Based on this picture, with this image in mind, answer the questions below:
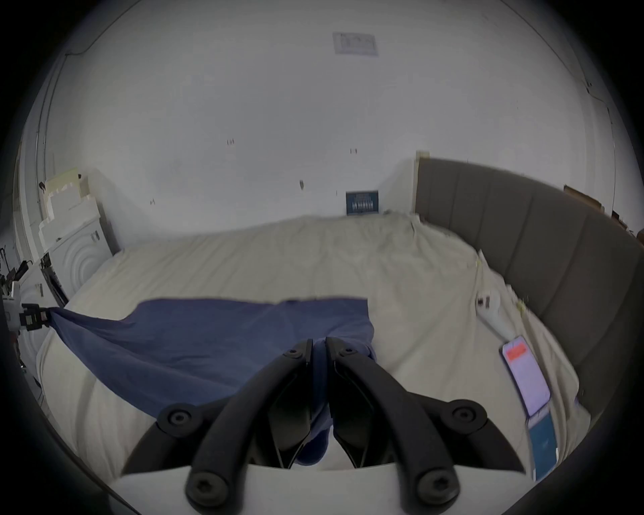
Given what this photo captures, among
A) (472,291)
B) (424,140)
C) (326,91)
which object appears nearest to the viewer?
(472,291)

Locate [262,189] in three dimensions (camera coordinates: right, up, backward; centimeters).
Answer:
(-30.6, 35.0, -90.9)

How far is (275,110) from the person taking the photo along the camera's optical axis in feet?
2.357

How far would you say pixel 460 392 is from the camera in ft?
0.640

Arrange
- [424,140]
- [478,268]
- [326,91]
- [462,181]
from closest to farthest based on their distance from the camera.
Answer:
[478,268] < [462,181] < [326,91] < [424,140]

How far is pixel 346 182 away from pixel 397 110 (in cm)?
48.9

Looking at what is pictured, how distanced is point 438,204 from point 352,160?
469 mm

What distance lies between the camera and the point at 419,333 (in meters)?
0.307

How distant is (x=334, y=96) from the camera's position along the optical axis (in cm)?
69.7

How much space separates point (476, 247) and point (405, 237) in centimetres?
25.3

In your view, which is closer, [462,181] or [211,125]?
[462,181]

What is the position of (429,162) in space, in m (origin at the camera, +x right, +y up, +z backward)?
(0.473, 0.423, -0.692)

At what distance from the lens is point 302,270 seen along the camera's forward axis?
530 millimetres

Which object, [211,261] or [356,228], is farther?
[356,228]

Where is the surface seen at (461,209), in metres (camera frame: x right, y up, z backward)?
(0.473, 0.165, -0.522)

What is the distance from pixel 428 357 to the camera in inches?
10.30

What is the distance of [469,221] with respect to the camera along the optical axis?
489mm

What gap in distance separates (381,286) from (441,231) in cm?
38.1

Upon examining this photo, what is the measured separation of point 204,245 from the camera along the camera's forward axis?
30.30 inches

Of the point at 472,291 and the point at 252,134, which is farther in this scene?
the point at 252,134

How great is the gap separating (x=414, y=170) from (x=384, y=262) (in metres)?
0.660

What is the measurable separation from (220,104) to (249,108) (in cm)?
16.6

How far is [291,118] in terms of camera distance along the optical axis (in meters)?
0.745
